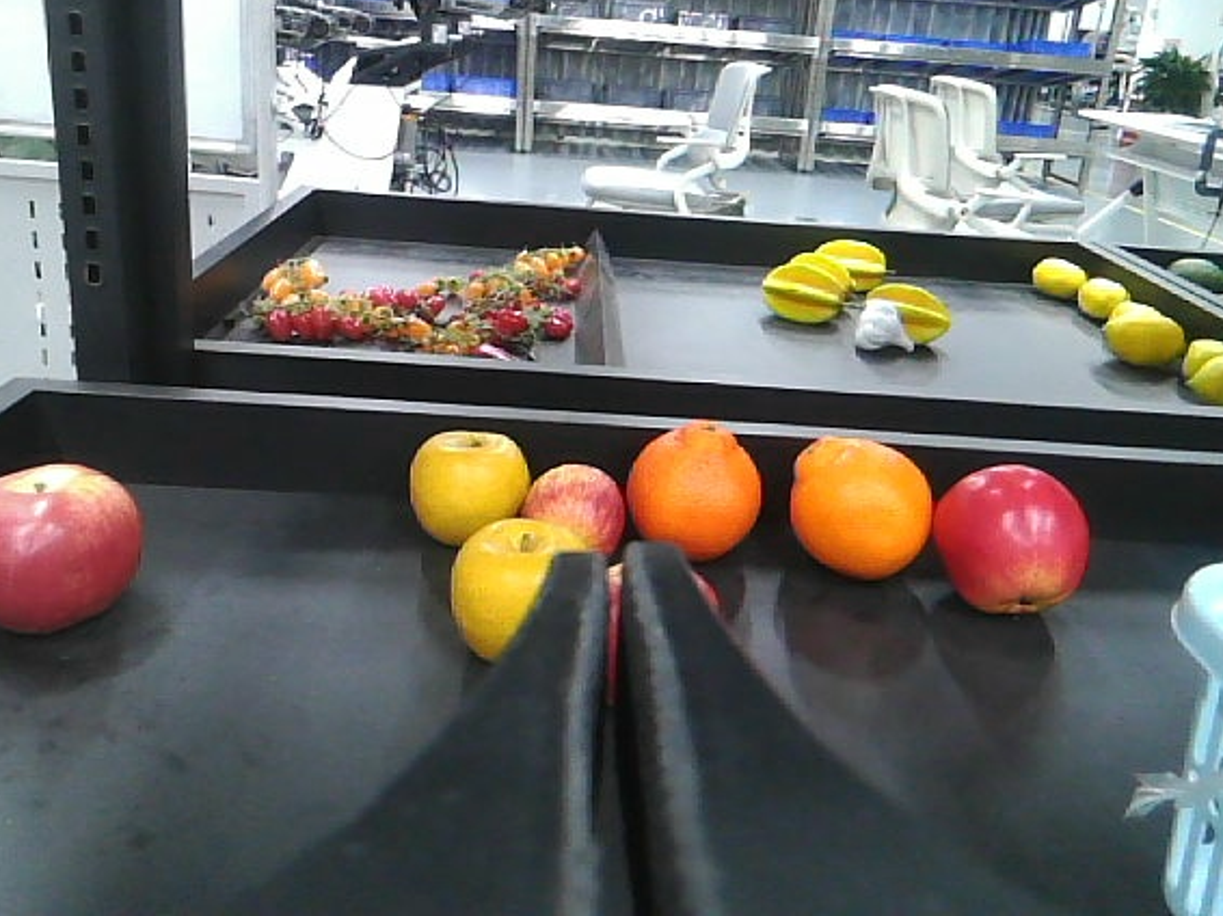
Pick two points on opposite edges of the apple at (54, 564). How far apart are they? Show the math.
Physical size ≈ 8.8 cm
Opposite edges: (23, 469), (74, 622)
Apparent size = √((74 − 23)² + (622 − 469)²) = 161 px
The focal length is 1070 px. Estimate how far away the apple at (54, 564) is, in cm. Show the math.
Distance from the camera = focal length × physical size / apparent size = 1070 × 8.8 / 161 = 58.5 cm
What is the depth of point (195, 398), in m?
0.756
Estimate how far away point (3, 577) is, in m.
0.555
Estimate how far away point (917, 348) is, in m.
1.230
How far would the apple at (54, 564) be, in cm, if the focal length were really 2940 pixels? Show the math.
Distance from the camera = focal length × physical size / apparent size = 2940 × 8.8 / 161 = 160.7 cm
